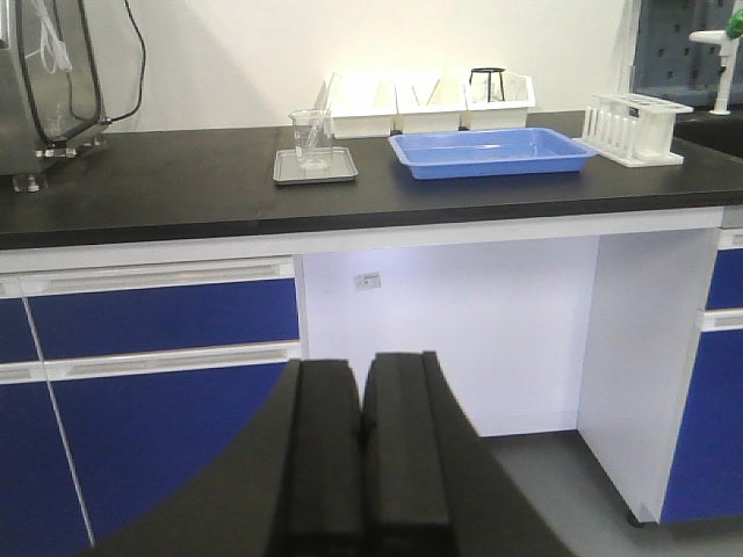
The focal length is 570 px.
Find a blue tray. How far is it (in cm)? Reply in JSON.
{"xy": [445, 153], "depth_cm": 113.6}
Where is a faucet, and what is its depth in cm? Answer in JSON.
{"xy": [728, 37], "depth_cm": 118.7}
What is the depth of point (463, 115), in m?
1.315
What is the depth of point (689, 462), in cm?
106.4
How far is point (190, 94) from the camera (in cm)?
144.8
